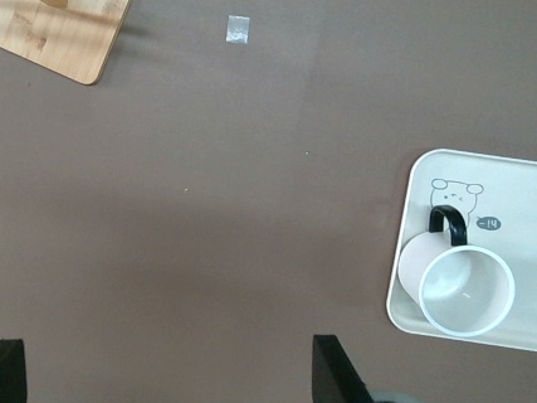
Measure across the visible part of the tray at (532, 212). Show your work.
Physical size ≈ 21.8 cm
Opposite edges: (491, 344), (517, 160)
Apparent size = √((517 − 491)² + (344 − 160)²) = 186 px
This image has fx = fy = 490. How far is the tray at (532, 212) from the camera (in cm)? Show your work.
Depth = focal length × physical size ÷ apparent size = 490 × 21.8 ÷ 186 = 57.4 cm
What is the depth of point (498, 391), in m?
0.577
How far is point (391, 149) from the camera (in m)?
0.556
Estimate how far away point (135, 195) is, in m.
0.575
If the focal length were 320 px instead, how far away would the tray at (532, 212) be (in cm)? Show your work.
Depth = focal length × physical size ÷ apparent size = 320 × 21.8 ÷ 186 = 37.5 cm
